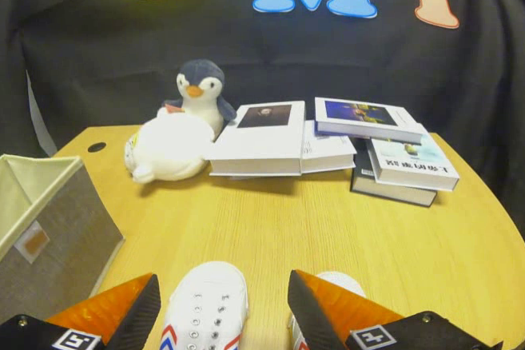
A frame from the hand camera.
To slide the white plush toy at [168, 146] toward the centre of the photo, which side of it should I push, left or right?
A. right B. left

B

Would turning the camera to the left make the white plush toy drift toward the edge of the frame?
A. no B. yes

A

